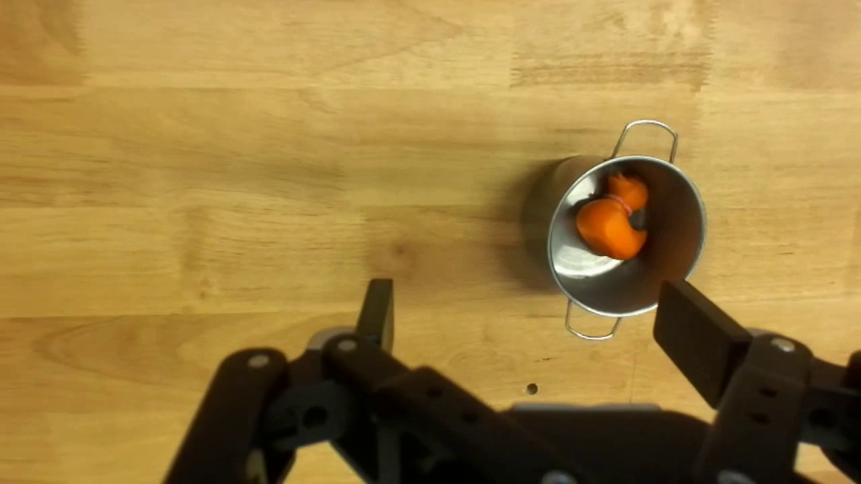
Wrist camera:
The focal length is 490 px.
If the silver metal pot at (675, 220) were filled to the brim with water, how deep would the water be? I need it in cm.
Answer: 7 centimetres
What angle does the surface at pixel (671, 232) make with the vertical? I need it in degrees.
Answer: 4°
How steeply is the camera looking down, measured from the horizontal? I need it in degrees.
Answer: 76°
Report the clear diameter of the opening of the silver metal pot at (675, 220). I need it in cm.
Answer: 9 centimetres
